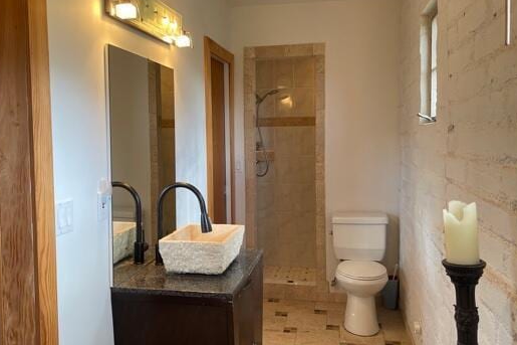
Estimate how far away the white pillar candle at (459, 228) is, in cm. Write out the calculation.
Edges: (459, 200), (461, 265)
True size ≈ 15.6 cm
Size in the image = √((461 − 459)² + (265 − 200)²) = 65 px
Focal length ≈ 440 px
Distance from the camera = focal length × true size / size in the image = 440 × 15.6 / 65 = 105.6 cm
